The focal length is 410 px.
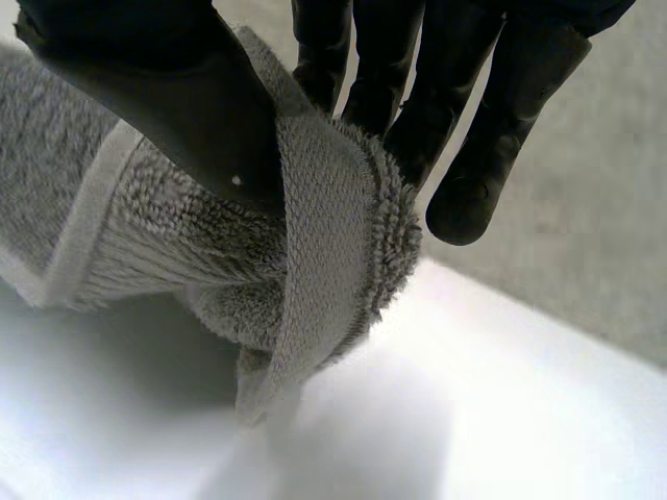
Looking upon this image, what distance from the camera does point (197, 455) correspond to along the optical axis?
29.4 centimetres

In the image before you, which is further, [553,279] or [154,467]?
[553,279]

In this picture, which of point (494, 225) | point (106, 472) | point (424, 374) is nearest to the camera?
point (106, 472)

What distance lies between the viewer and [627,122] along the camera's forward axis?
492 millimetres

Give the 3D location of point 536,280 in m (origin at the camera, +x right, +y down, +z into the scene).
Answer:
(0.287, 0.048, 0.569)

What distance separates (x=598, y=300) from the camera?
542 millimetres

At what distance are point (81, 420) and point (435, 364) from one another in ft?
1.064

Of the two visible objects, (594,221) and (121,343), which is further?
(594,221)

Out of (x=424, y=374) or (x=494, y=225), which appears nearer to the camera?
(x=424, y=374)

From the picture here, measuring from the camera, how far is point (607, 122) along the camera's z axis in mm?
500

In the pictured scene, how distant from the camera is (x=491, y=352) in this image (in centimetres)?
47.2

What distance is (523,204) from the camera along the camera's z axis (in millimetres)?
556

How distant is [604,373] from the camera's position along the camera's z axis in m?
0.482

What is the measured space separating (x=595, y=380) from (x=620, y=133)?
11.73 inches

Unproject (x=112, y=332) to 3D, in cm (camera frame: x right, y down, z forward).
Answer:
(-18.8, 7.4, 35.1)

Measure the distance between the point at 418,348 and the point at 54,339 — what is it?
34.4cm

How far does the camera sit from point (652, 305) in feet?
1.701

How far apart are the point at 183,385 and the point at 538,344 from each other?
0.413m

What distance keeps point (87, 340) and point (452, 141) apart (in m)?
0.497

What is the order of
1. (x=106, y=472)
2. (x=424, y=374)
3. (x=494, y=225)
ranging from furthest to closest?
1. (x=494, y=225)
2. (x=424, y=374)
3. (x=106, y=472)

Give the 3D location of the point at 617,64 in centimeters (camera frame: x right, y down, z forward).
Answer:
(34.3, -21.8, 48.5)

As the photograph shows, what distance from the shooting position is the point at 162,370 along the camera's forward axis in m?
0.339

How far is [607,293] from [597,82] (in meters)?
0.268
